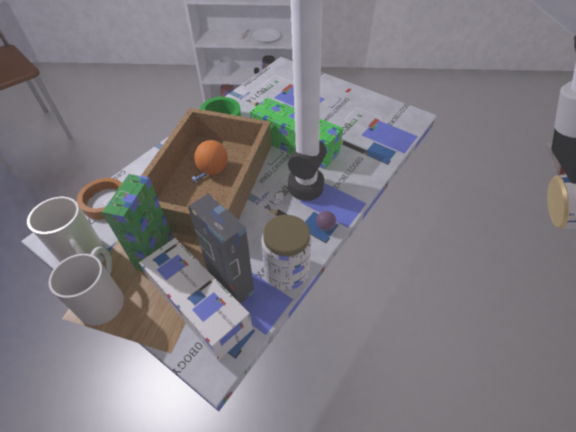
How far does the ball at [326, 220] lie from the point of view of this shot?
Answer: 73.8cm
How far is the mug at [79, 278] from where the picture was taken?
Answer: 64.1cm
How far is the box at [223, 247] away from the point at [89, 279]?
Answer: 29.2cm
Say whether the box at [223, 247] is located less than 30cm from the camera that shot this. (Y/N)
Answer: N
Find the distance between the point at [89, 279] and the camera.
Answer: 65.7cm
